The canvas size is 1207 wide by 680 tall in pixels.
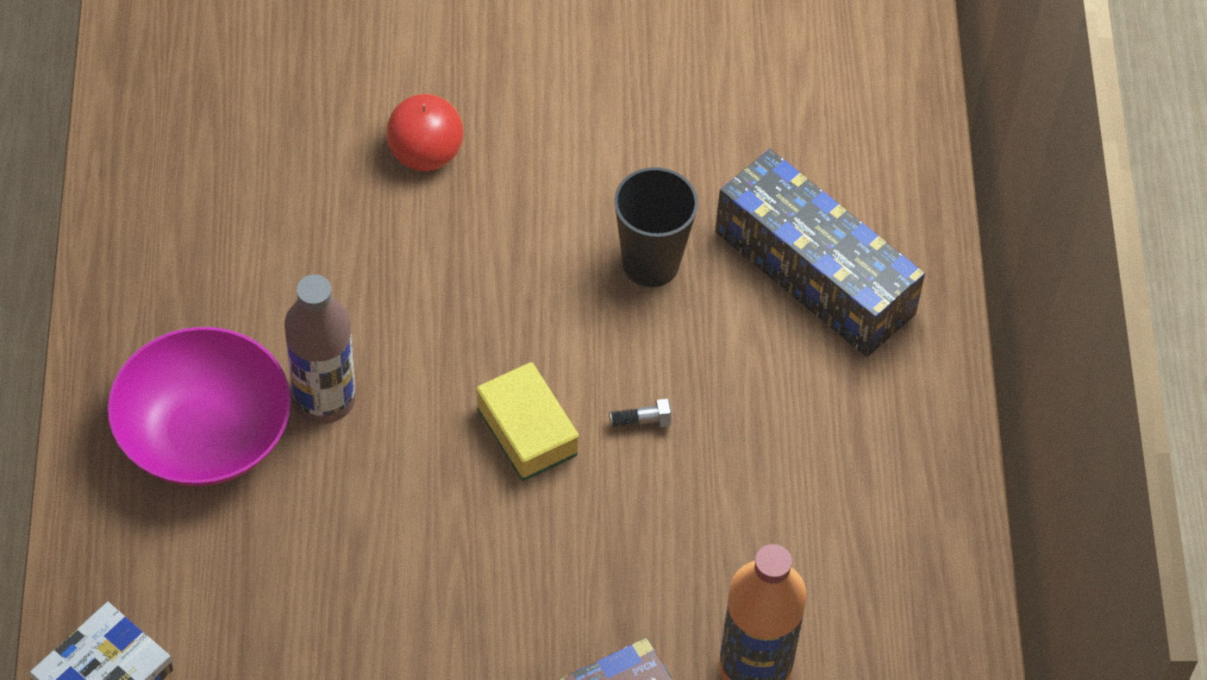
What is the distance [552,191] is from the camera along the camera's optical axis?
2.857m

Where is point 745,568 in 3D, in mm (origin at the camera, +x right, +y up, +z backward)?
(119, -191, -2475)

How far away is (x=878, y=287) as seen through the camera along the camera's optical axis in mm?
2722

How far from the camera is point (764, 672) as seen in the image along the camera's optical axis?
2533mm

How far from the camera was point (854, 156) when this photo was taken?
2.890 m

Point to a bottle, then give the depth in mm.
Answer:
(320,353), 2606 mm

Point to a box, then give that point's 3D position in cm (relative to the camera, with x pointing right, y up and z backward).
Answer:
[818,252], at (20.0, 8.1, -274.1)

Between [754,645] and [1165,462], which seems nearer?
[1165,462]

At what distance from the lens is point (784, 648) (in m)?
2.505

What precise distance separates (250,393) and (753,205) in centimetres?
50.1

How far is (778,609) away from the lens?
245.2 cm

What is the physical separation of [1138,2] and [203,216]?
1497 mm

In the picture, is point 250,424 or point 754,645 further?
point 250,424

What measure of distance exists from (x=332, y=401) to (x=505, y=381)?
0.159 metres

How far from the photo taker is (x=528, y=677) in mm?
2580

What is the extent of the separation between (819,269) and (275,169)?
1.783ft

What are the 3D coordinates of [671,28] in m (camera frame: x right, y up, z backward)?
(0.068, 0.314, -2.967)

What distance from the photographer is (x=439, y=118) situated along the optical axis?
9.240 feet

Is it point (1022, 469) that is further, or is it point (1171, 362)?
point (1171, 362)
